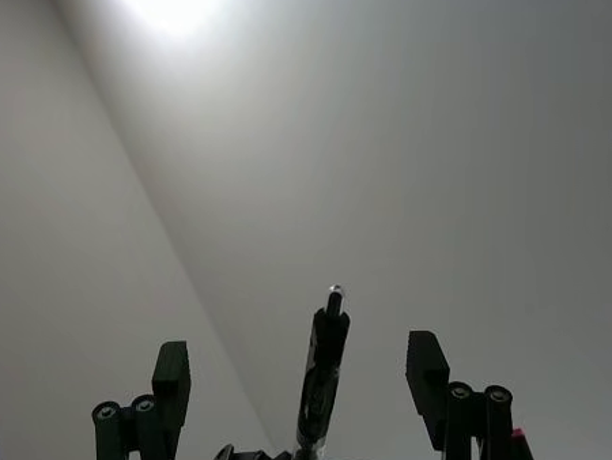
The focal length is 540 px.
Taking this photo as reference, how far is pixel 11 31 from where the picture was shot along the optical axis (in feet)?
3.156

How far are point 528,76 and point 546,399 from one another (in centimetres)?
35.1

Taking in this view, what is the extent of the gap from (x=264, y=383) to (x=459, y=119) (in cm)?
64.4

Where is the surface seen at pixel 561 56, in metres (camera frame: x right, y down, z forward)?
(0.235, -0.160, 0.492)

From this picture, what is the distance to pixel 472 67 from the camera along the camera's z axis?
0.557 meters

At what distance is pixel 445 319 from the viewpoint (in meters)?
0.680

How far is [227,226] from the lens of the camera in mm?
942

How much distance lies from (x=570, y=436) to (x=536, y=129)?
0.334 m

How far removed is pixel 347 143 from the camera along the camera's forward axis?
0.706 metres

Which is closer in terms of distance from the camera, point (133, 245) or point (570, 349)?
point (570, 349)

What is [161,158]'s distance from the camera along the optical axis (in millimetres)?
1019

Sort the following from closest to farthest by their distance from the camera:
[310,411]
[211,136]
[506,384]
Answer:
1. [310,411]
2. [506,384]
3. [211,136]

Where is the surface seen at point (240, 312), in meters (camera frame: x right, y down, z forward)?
(-0.124, 0.153, 1.008)

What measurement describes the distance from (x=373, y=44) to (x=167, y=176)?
0.537 metres

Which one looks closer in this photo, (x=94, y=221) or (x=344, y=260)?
(x=344, y=260)

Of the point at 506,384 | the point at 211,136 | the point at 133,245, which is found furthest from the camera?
the point at 133,245

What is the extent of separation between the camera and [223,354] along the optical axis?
3.377 ft

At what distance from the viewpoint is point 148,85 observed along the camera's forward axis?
0.968 meters

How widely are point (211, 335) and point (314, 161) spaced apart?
44.4 centimetres

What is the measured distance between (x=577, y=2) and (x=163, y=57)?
26.22 inches

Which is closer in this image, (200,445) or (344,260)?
(344,260)

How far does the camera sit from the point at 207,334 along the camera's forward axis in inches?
40.11

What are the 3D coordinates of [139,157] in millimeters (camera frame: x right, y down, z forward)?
(-341, -149, 1076)
